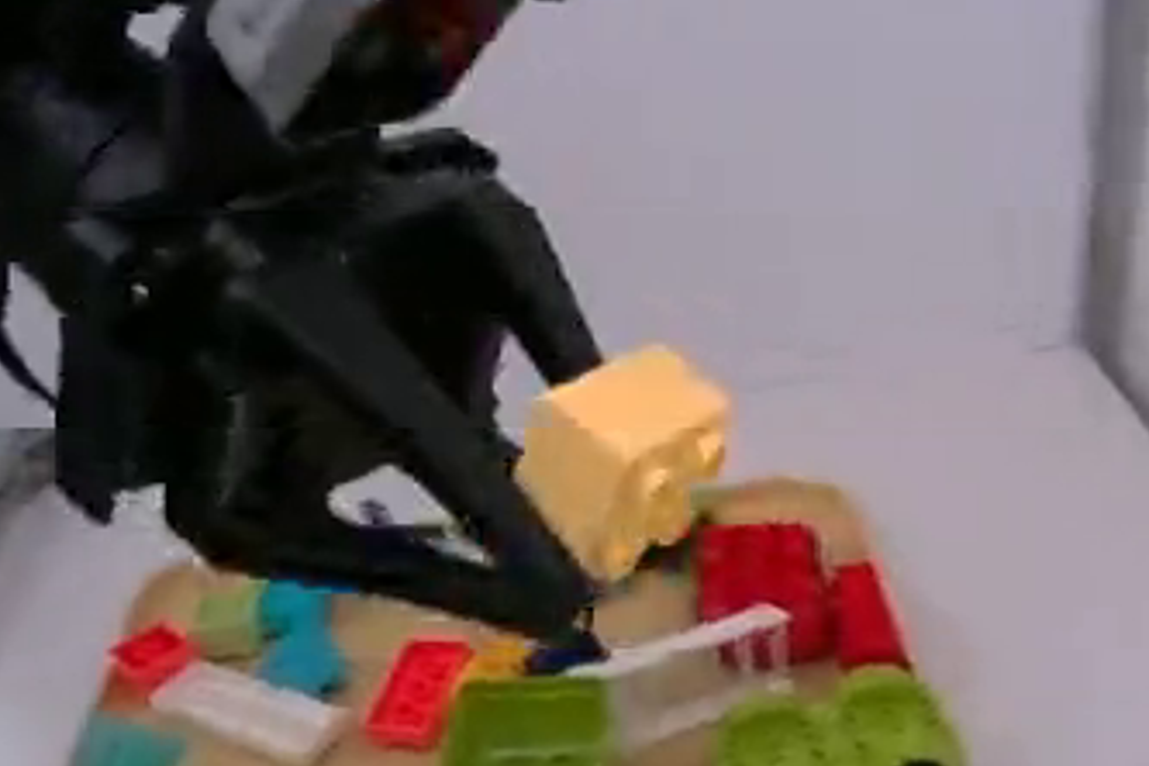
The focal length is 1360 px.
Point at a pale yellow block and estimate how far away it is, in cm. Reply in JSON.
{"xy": [622, 443], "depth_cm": 23.3}
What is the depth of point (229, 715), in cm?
61.7
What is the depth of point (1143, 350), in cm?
79.7
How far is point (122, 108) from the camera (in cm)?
27.5
